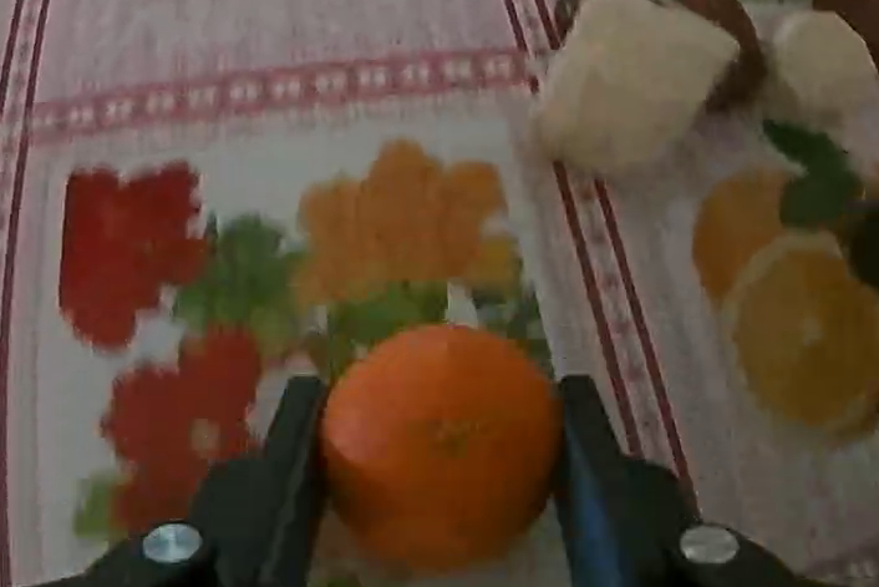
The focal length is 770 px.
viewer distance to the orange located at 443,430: 3.7 inches
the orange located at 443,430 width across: 1.3 inches
